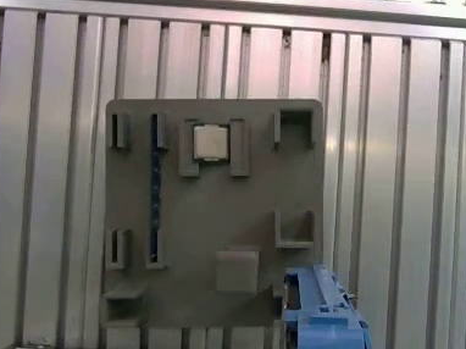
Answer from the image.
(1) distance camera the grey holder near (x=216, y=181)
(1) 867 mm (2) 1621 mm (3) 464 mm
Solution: (3)
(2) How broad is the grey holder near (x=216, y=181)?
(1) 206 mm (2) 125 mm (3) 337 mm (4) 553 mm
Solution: (1)
